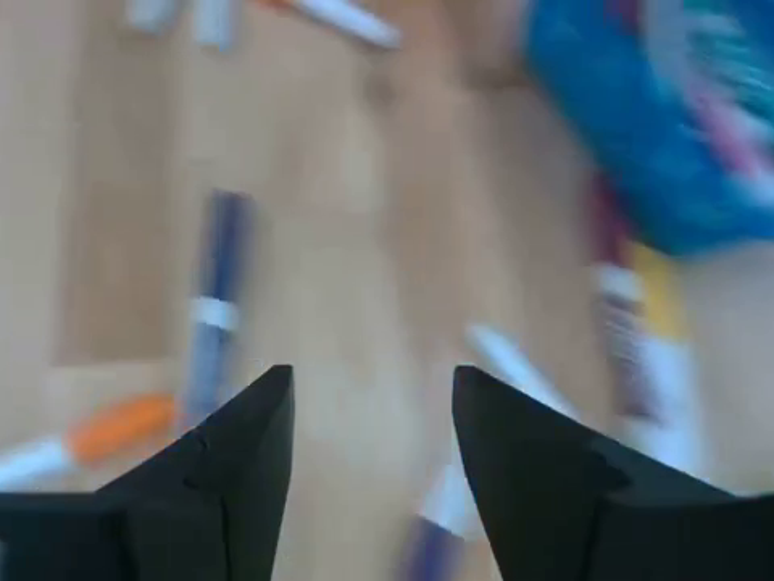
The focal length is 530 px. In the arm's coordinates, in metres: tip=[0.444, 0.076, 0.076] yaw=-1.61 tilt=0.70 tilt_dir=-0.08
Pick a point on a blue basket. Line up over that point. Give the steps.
Blue basket: pixel (694, 215)
Going straight down, the gripper lands at: (347, 424)
Gap right in the picture ≈ 0.121 m
Gap up in the picture ≈ 0.069 m
Picture right, in the arm's axes = (cos(yaw), sin(yaw)) = (cos(-1.61), sin(-1.61)) = (-0.039, -0.999)
Picture up, in the arm's axes = (-sin(yaw), cos(yaw)) = (0.999, -0.039)
Move = gap right * picture right + gap up * picture up = 0.121 * (-0.039, -0.999) + 0.069 * (0.999, -0.039) = (0.064, -0.124) m
Target = tip + move = (0.444, 0.076) + (0.064, -0.124) = (0.508, -0.048) m
Distance to move = sqrt(0.064^2 + (-0.124)^2) = 0.140 m
Lined up to begin with (within 0.02 m)? 0.140 >= 0.02, so no
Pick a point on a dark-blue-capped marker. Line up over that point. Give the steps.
Dark-blue-capped marker: pixel (216, 315)
Going straight down, the gripper lands at: (347, 424)
Gap right in the picture ≈ -0.050 m
Gap up in the picture ≈ 0.040 m
Picture right, in the arm's axes = (cos(yaw), sin(yaw)) = (cos(-1.61), sin(-1.61)) = (-0.039, -0.999)
Picture up, in the arm's axes = (-sin(yaw), cos(yaw)) = (0.999, -0.039)
Move = gap right * picture right + gap up * picture up = -0.050 * (-0.039, -0.999) + 0.040 * (0.999, -0.039) = (0.042, 0.048) m
Target = tip + move = (0.444, 0.076) + (0.042, 0.048) = (0.486, 0.124) m
Distance to move = sqrt(0.042^2 + 0.048^2) = 0.064 m
Lined up to begin with (within 0.02 m)? 0.064 >= 0.02, so no
